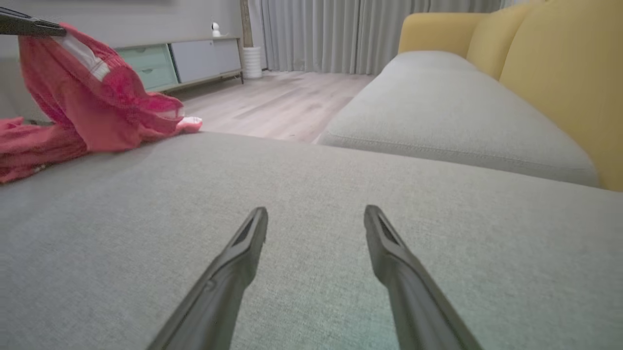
(1) which one closer to camera, the point at (429, 146) or the point at (561, 33)?
Solution: The point at (429, 146)
(2) Report the depth value at the point at (496, 14). Round it.
Solution: 1.49 m
(3) Need depth of the point at (418, 21) from the camera. Round it.
Solution: 2.17 m
(4) Need depth of the point at (408, 87) from the camera. Round it.
Solution: 0.77 m
(5) I'd like the distance from the camera to the point at (255, 234). Round it.
Solution: 0.09 m
(6) Report the depth value at the point at (139, 148). Round it.
Solution: 0.38 m
